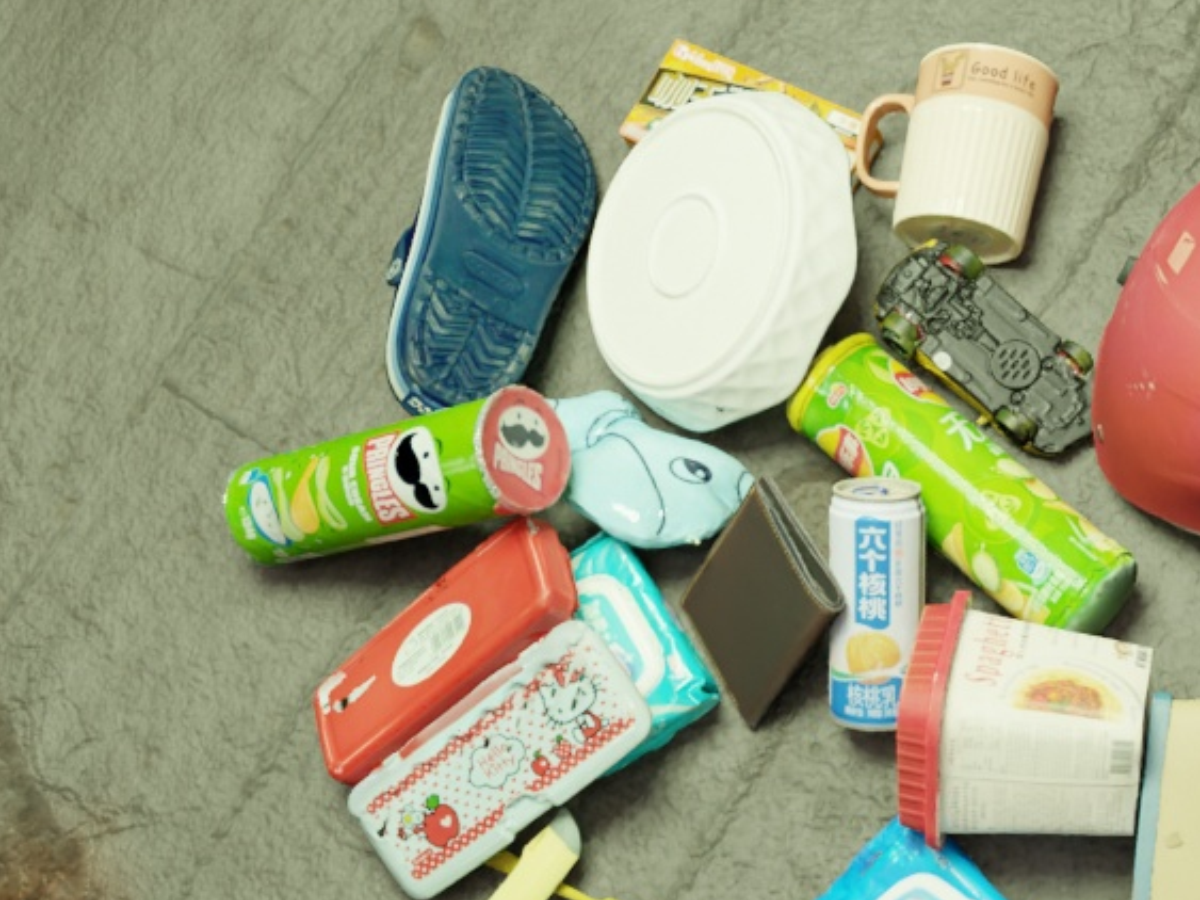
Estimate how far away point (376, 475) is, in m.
1.121
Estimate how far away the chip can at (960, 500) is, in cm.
111.5
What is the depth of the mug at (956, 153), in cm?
116.4
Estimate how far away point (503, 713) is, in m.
1.102
